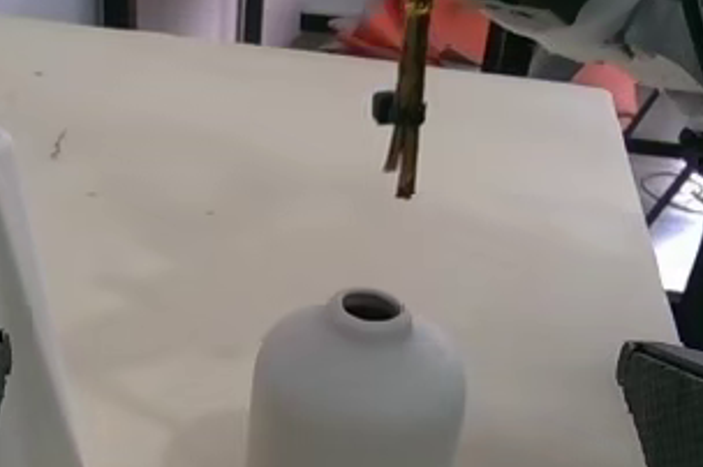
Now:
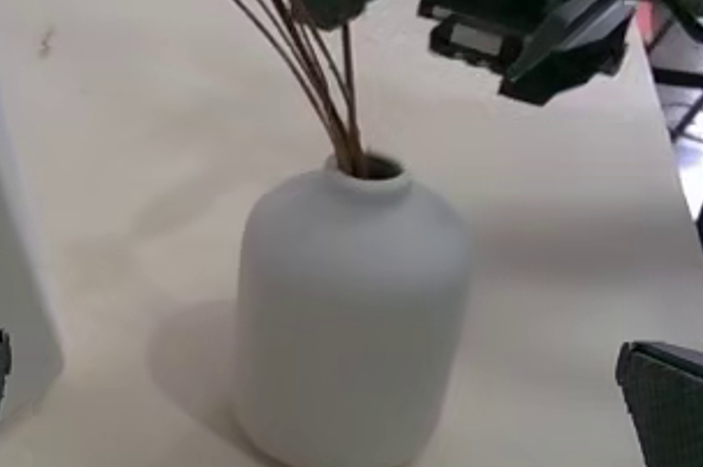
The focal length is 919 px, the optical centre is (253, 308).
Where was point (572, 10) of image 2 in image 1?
moved
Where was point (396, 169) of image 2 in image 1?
[395, 309]
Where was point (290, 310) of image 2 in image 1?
[299, 438]
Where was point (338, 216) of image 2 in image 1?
[343, 352]
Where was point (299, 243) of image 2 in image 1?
[307, 377]
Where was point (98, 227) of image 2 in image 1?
[111, 336]
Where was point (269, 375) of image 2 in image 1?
out of view
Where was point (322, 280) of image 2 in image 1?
[329, 412]
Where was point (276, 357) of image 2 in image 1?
out of view
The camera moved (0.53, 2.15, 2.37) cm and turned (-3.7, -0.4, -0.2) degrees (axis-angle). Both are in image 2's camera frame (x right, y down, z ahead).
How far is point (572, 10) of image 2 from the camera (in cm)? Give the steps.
Match in image 1: it moved, so can't triangulate
Depth by eye ≈ 31.1 cm
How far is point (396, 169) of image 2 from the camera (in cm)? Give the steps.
Match in image 1: (395, 309)
Lens distortion: small
Corrected for the turn = (395, 309) rotated by (3.7, 0.4, 0.2) degrees = (402, 250)
Shift in y = 250 − 169 = 81 px
Pixels from centre = 250 − 308 = -58 px
Depth = (focal length × move down − pixels from centre × move ahead) / shift = (919 × 2.15 − (-58) × 2.37) / 81 = (1975.85 − (-137.46)) / 81 = 2113.31 / 81 = 26.1 cm
